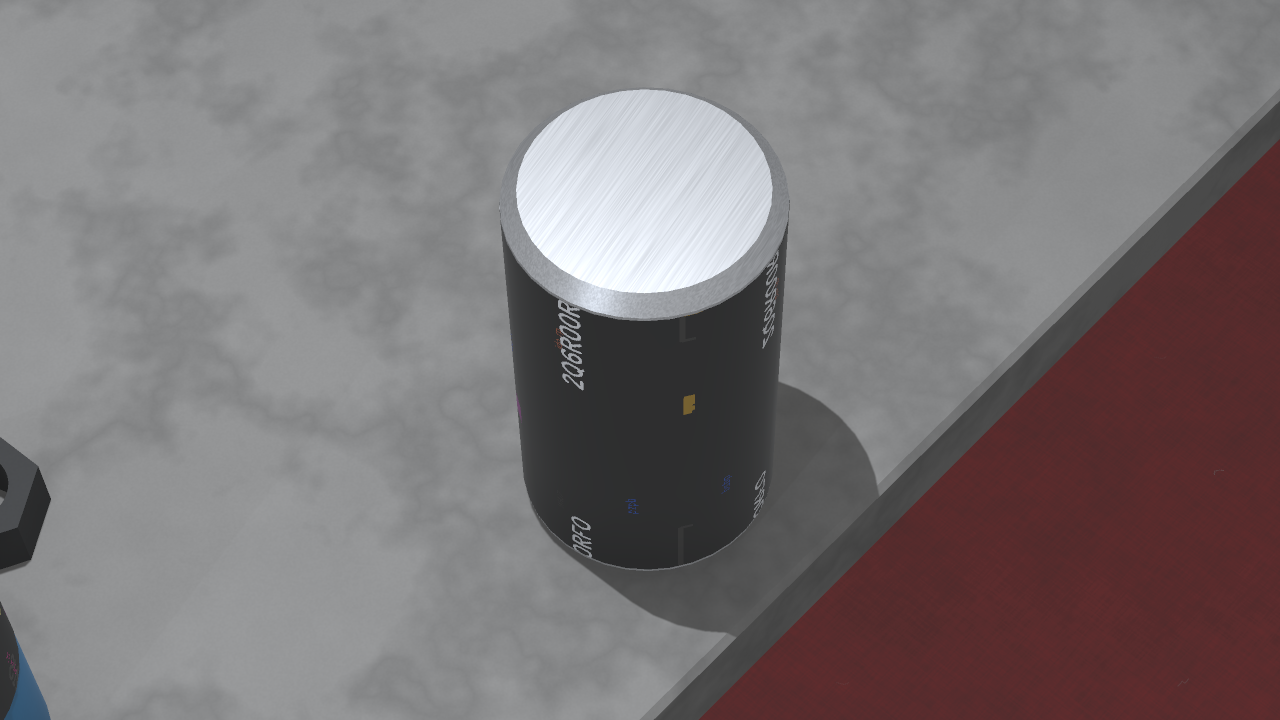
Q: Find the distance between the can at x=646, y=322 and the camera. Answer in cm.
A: 56.8 cm
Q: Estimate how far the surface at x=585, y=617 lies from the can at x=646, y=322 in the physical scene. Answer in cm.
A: 11.8 cm
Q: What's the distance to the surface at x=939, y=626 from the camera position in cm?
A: 161.3 cm
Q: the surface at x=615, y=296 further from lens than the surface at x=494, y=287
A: No
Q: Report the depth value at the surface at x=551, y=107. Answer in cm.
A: 75.2 cm
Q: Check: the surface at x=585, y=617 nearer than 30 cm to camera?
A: No
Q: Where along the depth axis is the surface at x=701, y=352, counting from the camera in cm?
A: 58.3 cm
